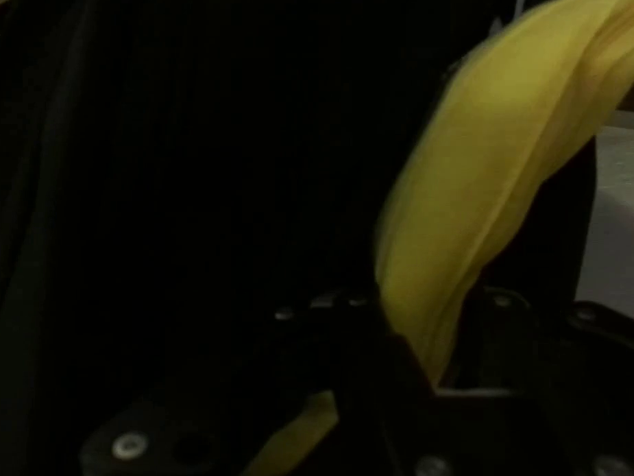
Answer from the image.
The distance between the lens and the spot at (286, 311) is 12.7 cm.
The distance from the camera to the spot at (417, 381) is 9.0 cm.
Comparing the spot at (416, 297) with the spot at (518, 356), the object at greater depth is the spot at (416, 297).
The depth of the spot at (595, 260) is 26.2 cm.
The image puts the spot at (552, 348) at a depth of 10.1 cm.
